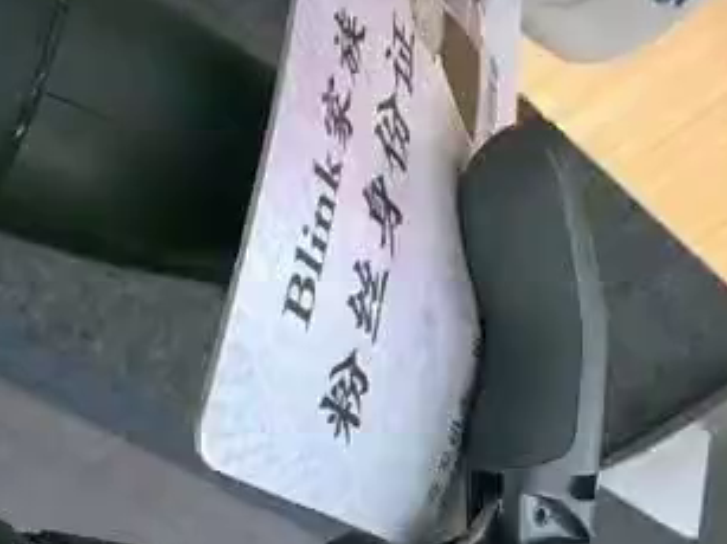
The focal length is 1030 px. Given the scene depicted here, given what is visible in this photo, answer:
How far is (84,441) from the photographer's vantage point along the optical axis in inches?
65.73

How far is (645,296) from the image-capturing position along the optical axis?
4.334 feet

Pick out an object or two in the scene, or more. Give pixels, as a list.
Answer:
- white card (358,202)

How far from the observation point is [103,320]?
1.48 metres

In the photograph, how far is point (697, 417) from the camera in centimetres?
145.2

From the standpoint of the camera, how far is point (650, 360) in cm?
140.3

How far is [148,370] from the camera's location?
155.5cm

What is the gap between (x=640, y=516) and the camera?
5.518 ft

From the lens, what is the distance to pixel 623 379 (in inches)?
56.54

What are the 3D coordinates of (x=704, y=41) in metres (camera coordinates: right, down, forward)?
(0.083, -0.056, 0.246)
